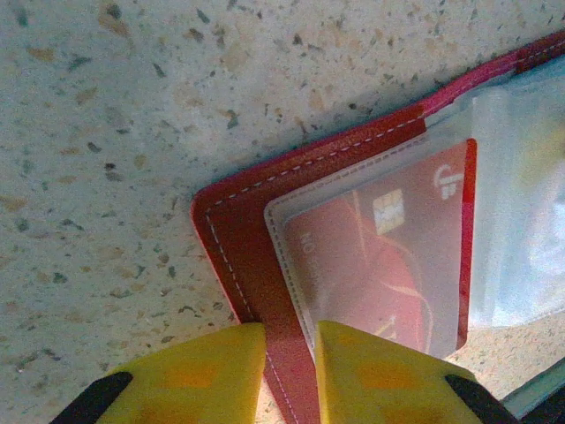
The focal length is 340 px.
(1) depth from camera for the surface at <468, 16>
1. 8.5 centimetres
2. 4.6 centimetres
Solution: 1
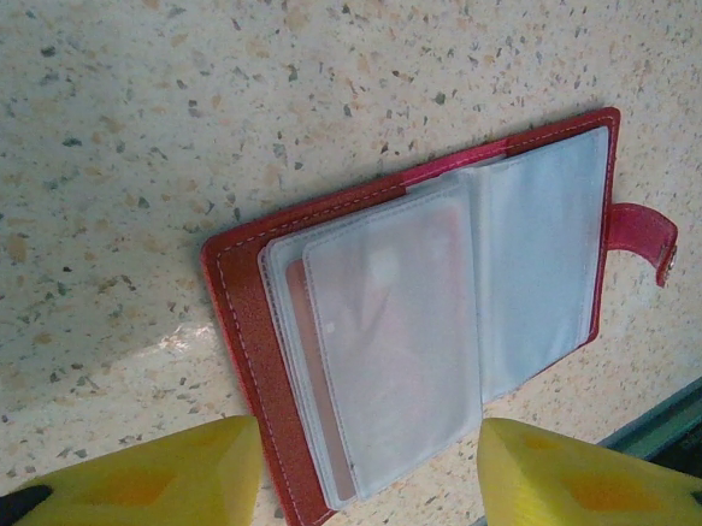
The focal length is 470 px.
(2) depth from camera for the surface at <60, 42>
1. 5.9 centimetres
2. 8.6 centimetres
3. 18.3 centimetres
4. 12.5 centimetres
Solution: 2
